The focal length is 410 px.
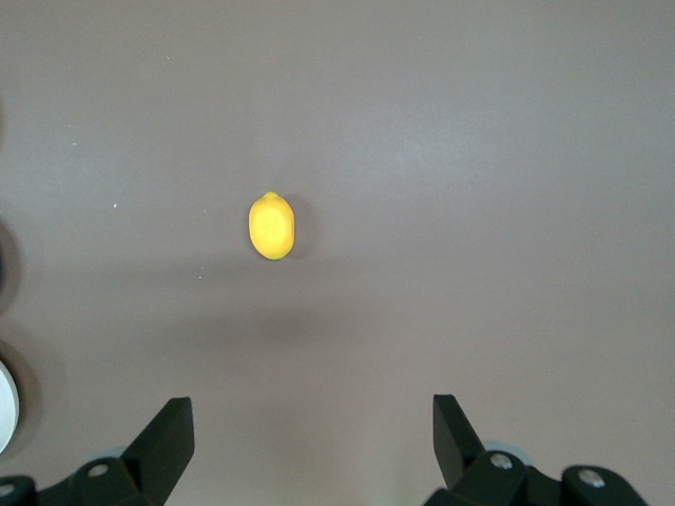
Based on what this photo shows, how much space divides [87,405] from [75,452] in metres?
0.084

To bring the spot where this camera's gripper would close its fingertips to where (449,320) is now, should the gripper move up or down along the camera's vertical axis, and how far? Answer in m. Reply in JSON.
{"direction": "down", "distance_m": 0.037}

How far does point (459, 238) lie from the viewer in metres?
0.577

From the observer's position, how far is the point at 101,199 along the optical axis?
0.583m

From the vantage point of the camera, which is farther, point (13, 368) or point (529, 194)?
point (13, 368)

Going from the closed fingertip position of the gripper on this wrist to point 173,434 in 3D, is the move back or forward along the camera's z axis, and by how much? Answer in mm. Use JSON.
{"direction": "back", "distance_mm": 33}

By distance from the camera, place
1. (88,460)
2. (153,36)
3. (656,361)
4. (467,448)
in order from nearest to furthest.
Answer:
(467,448)
(153,36)
(656,361)
(88,460)

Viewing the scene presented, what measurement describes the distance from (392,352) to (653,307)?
38.0 cm

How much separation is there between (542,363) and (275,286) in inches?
16.07

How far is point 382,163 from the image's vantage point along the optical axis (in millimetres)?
566

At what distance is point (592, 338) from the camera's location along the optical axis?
59.1cm

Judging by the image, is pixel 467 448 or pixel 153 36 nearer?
pixel 467 448

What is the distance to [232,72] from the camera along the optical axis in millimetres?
555

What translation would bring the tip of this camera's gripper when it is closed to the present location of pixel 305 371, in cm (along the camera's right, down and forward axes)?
(-4.1, 11.5, 44.6)

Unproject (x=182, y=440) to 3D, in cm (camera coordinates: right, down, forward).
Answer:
(-5.4, 6.4, 14.0)

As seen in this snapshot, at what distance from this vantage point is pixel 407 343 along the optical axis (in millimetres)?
600

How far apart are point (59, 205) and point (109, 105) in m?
0.161

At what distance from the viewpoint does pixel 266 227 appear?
529 mm

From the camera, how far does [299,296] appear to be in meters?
0.595

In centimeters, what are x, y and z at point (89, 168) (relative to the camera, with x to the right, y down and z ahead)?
(-35.8, -12.4, 57.7)

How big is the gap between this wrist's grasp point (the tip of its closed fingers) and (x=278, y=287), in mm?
437

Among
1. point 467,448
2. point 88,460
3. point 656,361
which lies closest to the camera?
point 467,448

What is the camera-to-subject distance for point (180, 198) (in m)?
0.580

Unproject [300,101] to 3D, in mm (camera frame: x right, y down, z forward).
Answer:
(-55, -209, 557)

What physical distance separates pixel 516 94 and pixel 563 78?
65mm

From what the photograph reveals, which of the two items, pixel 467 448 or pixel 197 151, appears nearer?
pixel 467 448

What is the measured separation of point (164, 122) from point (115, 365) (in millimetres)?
369
